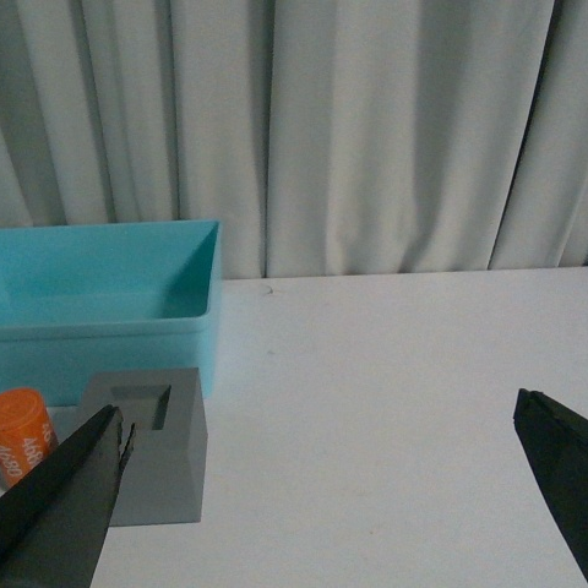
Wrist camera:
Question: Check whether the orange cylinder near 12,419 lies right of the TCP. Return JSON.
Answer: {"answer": false}

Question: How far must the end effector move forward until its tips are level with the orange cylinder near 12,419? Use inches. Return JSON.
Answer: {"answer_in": 7}

